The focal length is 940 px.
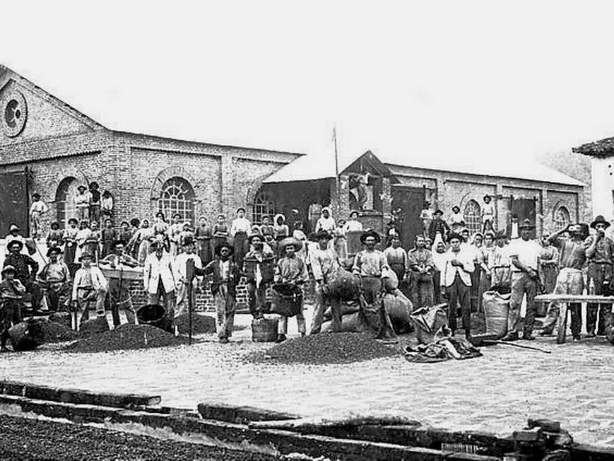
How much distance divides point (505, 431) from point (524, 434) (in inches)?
41.5

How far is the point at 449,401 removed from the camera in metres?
9.37

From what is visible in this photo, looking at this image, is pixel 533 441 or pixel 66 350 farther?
pixel 66 350

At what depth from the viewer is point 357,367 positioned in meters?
12.5

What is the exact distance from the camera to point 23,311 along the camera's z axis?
699 inches

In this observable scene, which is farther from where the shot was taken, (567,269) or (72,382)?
(567,269)

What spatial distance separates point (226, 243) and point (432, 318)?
9438mm

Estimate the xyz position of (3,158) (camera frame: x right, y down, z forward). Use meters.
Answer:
(-9.96, -2.35, 30.75)

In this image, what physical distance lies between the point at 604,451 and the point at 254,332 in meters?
10.5

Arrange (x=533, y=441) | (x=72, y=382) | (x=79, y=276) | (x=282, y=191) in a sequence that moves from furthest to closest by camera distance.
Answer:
(x=282, y=191) > (x=79, y=276) > (x=72, y=382) > (x=533, y=441)

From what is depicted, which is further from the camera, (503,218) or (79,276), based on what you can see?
(503,218)

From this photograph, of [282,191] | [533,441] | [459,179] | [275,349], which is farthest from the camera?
[459,179]

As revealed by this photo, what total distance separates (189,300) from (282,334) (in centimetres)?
173

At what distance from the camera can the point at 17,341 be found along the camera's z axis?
15970 millimetres

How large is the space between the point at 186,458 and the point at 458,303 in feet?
35.6

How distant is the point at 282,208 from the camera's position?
101 feet

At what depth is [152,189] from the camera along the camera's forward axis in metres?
27.8

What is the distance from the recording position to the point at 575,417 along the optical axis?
830 cm

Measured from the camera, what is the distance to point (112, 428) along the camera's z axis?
8.67 m

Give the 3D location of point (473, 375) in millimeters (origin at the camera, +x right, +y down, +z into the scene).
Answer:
(2029, 1758, 11392)

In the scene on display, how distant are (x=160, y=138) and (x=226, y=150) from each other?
2578mm

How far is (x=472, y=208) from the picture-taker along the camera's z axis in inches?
1496

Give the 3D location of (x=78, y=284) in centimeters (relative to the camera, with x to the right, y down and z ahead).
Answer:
(-440, 104, 1808)
